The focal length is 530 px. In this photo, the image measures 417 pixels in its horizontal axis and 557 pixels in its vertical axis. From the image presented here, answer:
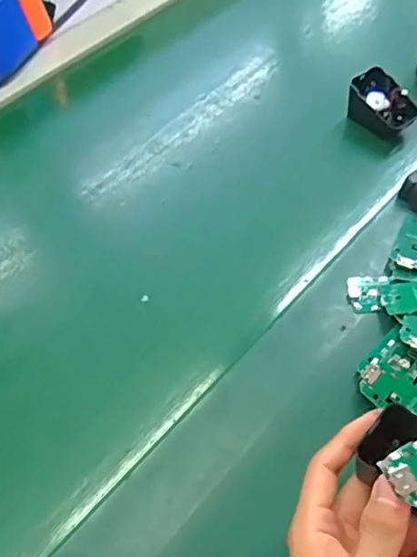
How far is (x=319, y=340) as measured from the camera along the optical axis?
0.399 metres

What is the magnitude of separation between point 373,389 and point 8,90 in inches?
20.41

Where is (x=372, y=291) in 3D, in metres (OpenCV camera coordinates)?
(0.130, 0.015, 0.420)

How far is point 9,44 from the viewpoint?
637 millimetres

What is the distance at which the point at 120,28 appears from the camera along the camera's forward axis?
2.296 feet

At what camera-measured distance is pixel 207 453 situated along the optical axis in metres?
0.343

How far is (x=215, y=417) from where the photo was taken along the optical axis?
36.0 cm

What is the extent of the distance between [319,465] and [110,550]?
0.139 metres

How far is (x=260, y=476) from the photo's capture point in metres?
0.337

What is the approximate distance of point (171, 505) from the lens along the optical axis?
0.321 m

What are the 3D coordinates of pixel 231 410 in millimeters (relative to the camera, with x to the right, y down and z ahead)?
(17, 96, 363)

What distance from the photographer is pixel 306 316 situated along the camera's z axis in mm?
411

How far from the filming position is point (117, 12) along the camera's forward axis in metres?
0.725

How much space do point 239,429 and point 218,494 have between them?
4.7cm

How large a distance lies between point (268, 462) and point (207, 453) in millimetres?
42

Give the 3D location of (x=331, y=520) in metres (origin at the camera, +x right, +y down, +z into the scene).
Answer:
(0.066, 0.130, 0.264)

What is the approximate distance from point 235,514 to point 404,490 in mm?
122
